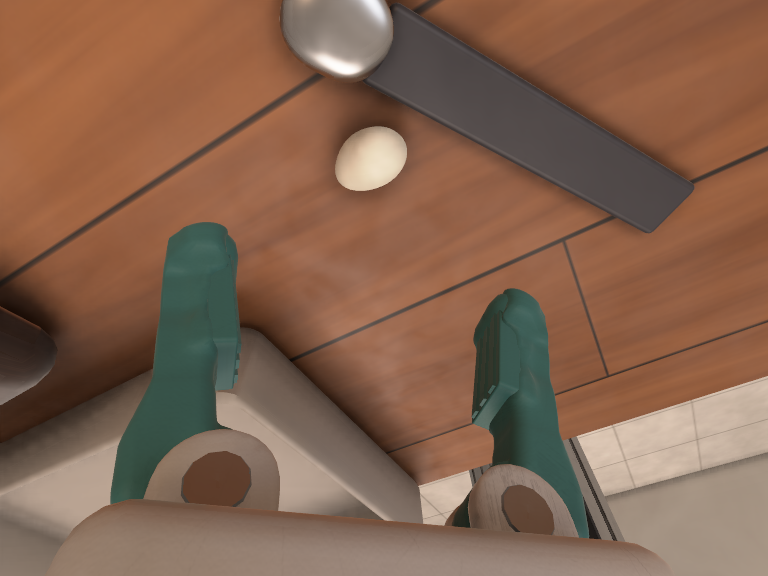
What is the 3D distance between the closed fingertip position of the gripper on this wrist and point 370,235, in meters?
0.08

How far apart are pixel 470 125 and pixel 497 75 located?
0.064ft

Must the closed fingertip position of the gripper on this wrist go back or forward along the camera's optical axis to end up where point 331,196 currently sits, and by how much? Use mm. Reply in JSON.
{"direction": "forward", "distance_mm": 63}

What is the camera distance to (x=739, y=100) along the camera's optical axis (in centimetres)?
16.8

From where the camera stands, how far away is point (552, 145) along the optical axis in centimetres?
17.0

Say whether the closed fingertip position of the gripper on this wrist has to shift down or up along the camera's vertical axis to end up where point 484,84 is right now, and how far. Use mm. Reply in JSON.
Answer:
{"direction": "up", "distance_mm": 76}

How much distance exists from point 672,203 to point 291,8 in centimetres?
17.8

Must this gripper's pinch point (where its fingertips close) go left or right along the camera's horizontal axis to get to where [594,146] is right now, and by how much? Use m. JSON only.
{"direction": "right", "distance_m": 0.092}

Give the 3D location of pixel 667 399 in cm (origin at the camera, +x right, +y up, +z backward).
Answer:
(19.8, -7.8, -28.9)

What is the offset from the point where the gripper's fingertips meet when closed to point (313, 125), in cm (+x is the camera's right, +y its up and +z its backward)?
(-2.3, 6.5, -4.4)

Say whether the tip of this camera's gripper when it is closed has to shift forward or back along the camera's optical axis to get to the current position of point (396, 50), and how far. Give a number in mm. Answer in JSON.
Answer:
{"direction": "forward", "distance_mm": 24}

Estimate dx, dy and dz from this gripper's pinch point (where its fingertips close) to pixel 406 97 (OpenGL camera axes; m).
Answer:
(0.014, 0.072, -0.033)

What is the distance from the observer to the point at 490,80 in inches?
6.06

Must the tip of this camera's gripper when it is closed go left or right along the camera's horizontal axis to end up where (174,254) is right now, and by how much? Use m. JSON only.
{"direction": "left", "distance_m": 0.043}

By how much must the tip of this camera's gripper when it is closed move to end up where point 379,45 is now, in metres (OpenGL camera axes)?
(0.004, 0.082, -0.018)

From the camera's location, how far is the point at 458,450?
0.32 m

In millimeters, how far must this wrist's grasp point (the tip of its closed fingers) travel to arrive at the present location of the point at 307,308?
108

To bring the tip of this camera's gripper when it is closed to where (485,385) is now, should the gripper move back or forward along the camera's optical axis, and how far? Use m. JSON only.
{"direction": "back", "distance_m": 0.021}

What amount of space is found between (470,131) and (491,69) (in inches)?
0.89

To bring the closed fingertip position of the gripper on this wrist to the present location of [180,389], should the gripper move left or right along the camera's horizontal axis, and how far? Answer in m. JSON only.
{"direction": "left", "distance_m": 0.030}
